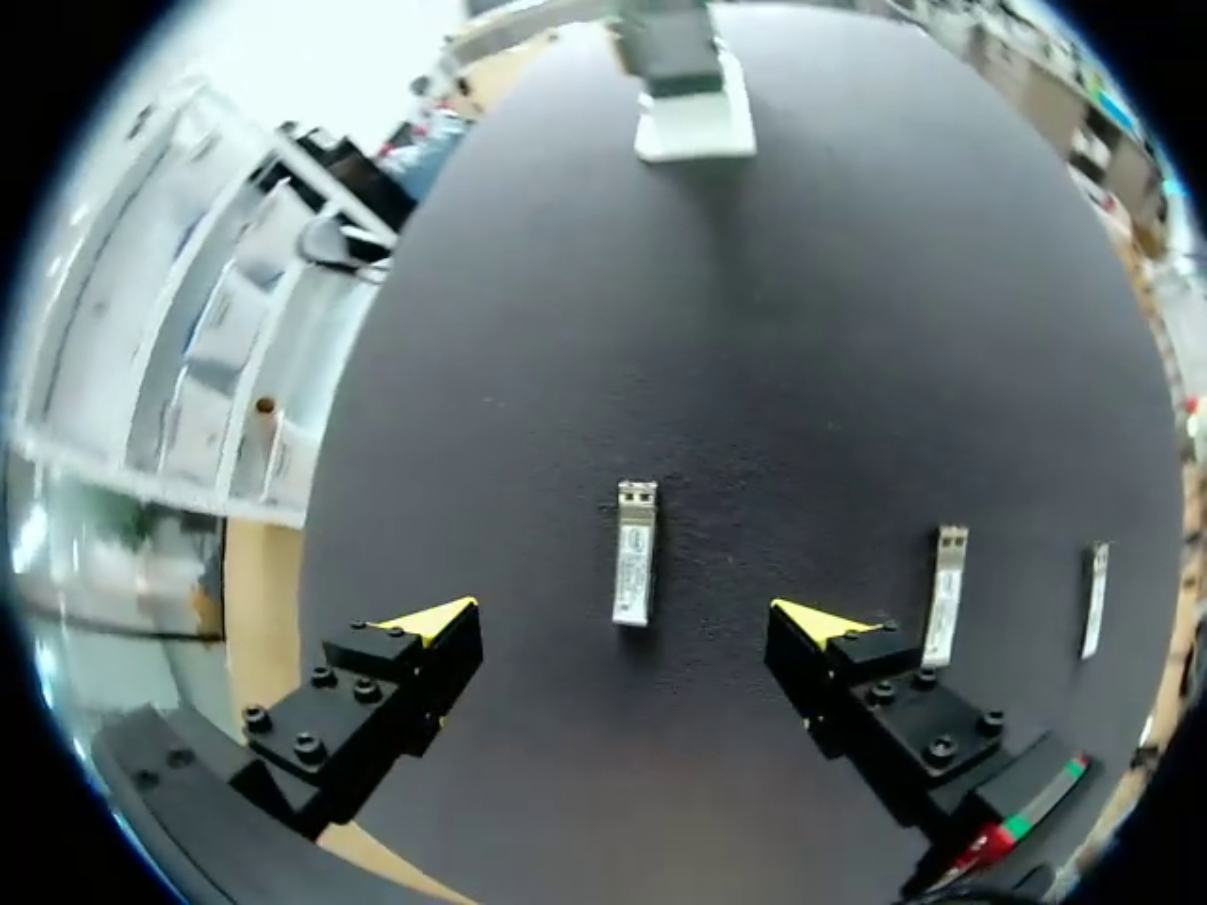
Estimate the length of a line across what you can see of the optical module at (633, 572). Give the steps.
Physical size ~ 5.7 cm
Endpoints: (631, 626), (638, 481)
Apparent size = sqrt((638 - 631)**2 + (626 - 481)**2) = 145 px
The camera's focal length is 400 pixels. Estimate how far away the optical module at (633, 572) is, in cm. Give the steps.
Distance from the camera = focal length * physical size / apparent size = 400 * 5.7 / 145 = 15.7 cm
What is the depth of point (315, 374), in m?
1.246
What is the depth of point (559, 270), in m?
0.205
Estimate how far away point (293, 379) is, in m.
1.285
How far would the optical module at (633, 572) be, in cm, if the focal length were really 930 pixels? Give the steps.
Distance from the camera = focal length * physical size / apparent size = 930 * 5.7 / 145 = 36.6 cm
